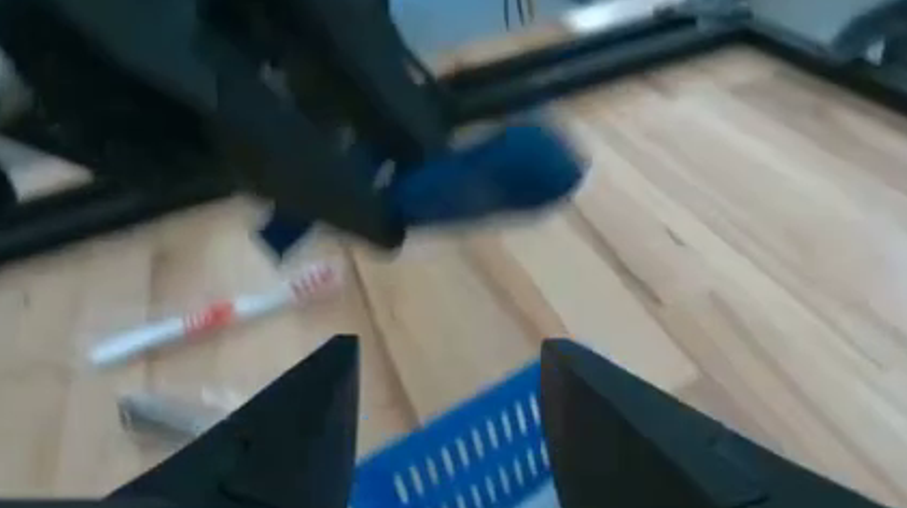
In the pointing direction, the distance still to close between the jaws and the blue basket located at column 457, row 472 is 13.0 centimeters.
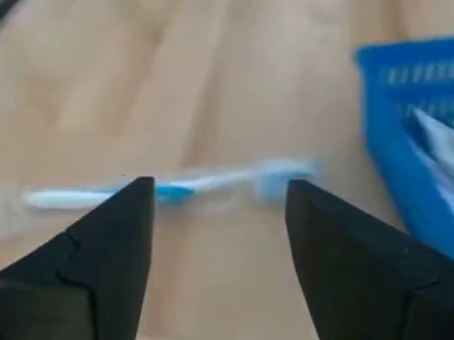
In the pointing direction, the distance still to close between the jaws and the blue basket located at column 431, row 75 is 14.5 centimeters.
